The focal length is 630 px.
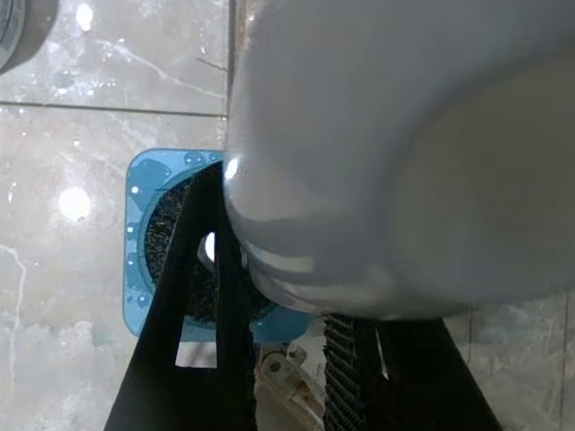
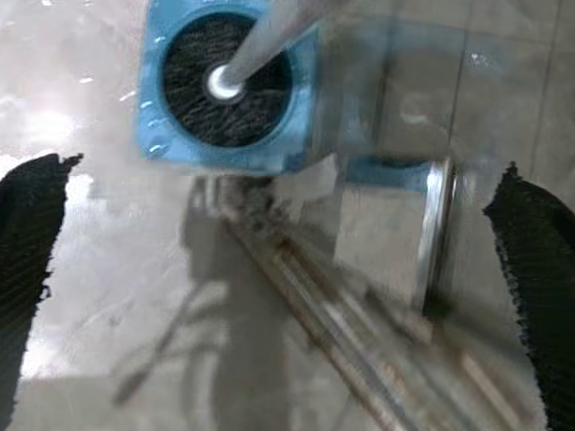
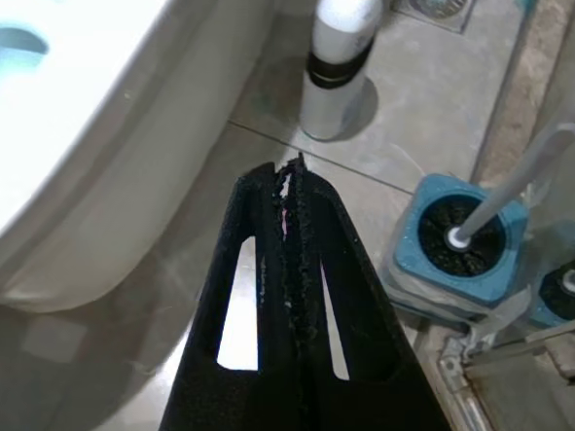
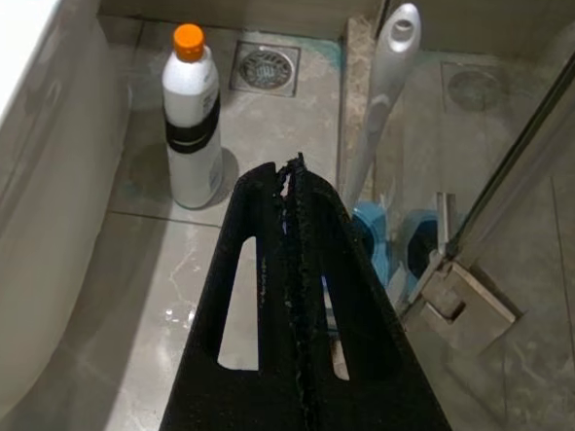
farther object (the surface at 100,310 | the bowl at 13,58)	The surface at 100,310.
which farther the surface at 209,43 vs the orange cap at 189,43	The surface at 209,43.
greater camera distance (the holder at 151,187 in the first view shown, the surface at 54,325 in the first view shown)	The surface at 54,325 in the first view shown.
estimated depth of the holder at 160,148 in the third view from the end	36.4 cm.
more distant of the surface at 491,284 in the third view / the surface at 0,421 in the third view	The surface at 0,421 in the third view.
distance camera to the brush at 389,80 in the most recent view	43.0 cm.
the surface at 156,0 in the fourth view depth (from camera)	99.7 cm.
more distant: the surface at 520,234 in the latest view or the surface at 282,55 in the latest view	The surface at 282,55 in the latest view.
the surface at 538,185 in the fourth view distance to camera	34.3 cm.
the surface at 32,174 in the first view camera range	46.8 cm.
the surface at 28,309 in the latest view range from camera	65.2 cm.
